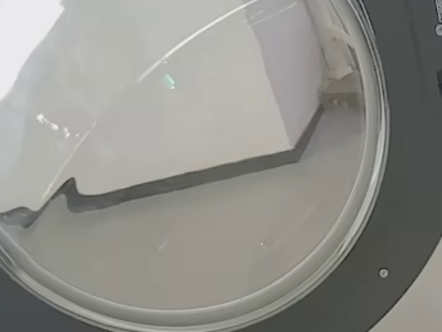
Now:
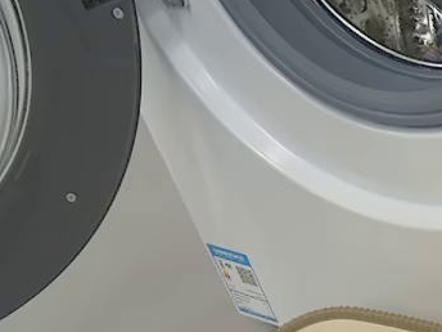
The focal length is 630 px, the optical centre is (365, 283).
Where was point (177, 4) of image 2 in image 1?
out of view
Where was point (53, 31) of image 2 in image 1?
[406, 112]
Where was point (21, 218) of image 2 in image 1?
[337, 284]
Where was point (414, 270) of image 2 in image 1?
out of view
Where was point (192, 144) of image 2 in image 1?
out of view
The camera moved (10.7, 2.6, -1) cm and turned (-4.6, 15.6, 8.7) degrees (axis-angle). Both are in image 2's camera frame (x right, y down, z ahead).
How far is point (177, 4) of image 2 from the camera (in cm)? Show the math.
Match in image 1: out of view, so can't triangulate
Depth: about 48.5 cm
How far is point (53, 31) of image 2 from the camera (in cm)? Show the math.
Match in image 1: (406, 112)
Lens distortion: too large to triangulate
Depth: about 43.3 cm
